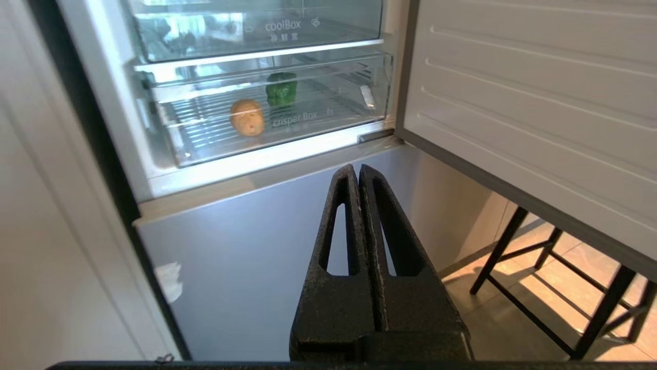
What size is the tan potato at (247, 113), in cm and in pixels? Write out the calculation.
Physical span ≈ 6.8 cm
Edge pixels: (247, 98), (247, 135)
Apparent span = 135 - 98 = 37 px
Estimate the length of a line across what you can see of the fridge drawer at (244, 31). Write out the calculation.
Physical span ≈ 44.7 cm
Edge pixels: (135, 31), (380, 31)
Apparent span = 380 - 135 = 245 px
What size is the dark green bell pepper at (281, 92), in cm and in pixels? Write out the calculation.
Physical span ≈ 6.0 cm
Edge pixels: (281, 72), (281, 105)
Apparent span = 105 - 72 = 33 px
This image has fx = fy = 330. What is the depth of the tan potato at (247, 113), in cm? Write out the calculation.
Depth = focal length × physical span / apparent span = 330 × 6.8 / 37 = 60.6 cm
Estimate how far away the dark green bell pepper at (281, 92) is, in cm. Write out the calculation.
Depth = focal length × physical span / apparent span = 330 × 6.0 / 33 = 60.0 cm
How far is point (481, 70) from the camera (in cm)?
52.2
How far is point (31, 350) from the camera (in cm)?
63.4
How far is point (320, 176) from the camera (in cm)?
67.5
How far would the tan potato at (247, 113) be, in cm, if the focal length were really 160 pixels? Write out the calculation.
Depth = focal length × physical span / apparent span = 160 × 6.8 / 37 = 29.4 cm
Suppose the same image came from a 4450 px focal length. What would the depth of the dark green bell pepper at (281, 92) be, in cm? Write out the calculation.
Depth = focal length × physical span / apparent span = 4450 × 6.0 / 33 = 809.1 cm
